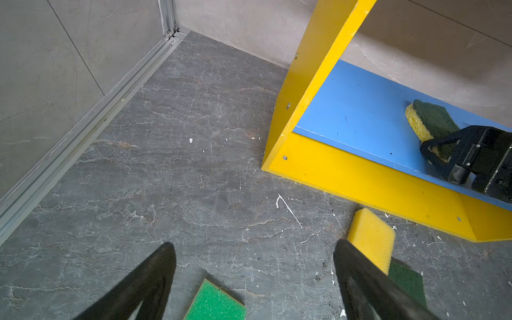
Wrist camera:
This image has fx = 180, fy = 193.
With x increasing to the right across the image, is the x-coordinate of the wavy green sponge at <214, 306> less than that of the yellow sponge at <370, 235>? Yes
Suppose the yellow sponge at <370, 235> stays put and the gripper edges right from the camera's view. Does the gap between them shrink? Yes
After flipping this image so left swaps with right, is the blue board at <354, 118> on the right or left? Left
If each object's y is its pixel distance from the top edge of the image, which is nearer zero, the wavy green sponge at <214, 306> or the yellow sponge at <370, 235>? The yellow sponge
